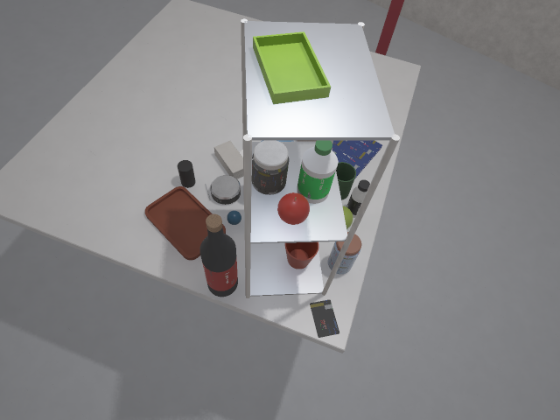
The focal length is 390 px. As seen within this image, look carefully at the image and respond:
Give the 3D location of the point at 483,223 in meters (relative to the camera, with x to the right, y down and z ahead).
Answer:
(1.101, 0.073, 2.096)

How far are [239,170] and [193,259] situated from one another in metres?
0.291

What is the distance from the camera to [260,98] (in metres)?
0.523

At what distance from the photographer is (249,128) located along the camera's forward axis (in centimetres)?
49.2

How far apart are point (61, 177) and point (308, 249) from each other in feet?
2.412

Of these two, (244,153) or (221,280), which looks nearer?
(244,153)

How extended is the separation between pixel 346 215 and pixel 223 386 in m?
0.976

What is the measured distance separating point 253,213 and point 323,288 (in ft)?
1.103

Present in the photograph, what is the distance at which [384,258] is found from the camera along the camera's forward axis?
1940mm

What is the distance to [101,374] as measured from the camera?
1.568 m

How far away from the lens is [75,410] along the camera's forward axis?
149.3 cm

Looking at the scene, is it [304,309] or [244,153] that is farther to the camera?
[304,309]

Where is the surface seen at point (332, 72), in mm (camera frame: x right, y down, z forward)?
(77, -201, 564)

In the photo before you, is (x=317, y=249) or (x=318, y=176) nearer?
(x=318, y=176)

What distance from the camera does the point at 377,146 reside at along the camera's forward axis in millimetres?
1244

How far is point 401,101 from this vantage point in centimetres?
138.6

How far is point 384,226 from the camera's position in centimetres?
204.4

